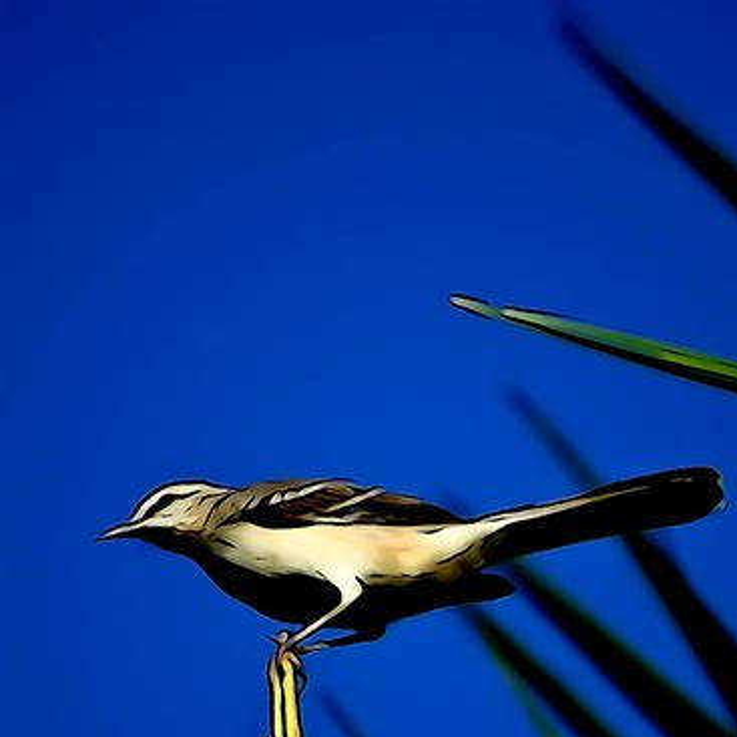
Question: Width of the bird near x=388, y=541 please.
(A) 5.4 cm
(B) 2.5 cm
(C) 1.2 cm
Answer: (A) 5.4 cm

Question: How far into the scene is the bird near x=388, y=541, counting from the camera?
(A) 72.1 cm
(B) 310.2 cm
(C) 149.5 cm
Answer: (A) 72.1 cm

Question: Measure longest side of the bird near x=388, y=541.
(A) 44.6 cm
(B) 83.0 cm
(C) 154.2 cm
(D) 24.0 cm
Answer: (D) 24.0 cm

